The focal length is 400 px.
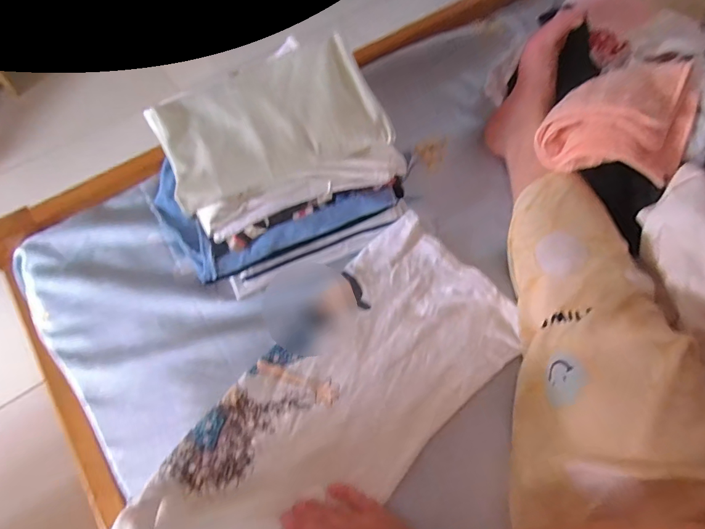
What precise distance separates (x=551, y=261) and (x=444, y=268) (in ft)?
0.444

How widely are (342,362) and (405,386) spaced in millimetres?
83

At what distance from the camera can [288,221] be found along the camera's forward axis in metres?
0.476

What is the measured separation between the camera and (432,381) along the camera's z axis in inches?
19.47

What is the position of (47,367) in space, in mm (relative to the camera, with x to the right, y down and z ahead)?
(-381, 129, 497)

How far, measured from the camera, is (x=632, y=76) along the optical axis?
19.92 inches

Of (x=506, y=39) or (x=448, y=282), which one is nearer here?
(x=448, y=282)

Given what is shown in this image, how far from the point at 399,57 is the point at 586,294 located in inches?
21.57

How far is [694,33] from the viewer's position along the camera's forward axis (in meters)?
0.634

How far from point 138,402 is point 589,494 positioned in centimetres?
49.7

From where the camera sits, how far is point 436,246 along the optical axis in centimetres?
56.1

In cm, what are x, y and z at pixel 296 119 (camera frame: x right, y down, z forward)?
(-6.2, -16.1, 44.1)

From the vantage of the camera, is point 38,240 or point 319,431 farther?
point 38,240

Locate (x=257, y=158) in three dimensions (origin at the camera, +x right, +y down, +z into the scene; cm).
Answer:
(-10.2, -11.3, 42.3)

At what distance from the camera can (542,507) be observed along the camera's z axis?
16.06 inches

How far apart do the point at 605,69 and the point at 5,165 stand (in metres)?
1.540

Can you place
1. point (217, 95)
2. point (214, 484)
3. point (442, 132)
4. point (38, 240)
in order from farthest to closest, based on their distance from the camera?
point (442, 132) > point (38, 240) > point (217, 95) > point (214, 484)

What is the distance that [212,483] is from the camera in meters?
0.441

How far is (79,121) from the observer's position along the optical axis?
1388mm

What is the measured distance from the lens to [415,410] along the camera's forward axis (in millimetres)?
483

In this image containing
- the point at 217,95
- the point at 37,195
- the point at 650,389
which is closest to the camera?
the point at 650,389

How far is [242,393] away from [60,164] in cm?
130.6

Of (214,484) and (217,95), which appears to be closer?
(214,484)
